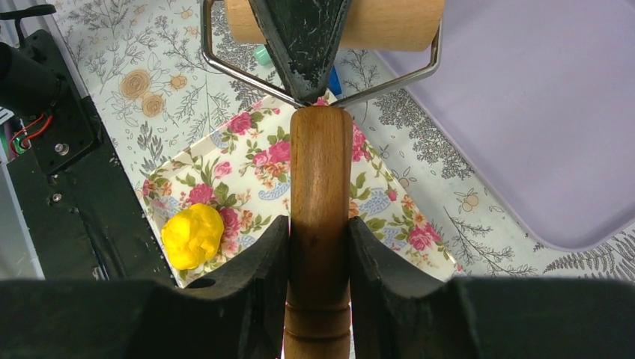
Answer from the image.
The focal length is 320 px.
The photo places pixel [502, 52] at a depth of 31 centimeters.
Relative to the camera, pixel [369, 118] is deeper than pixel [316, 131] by 18 centimeters.
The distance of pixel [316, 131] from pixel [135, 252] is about 28 centimeters.
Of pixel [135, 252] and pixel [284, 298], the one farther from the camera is pixel [135, 252].
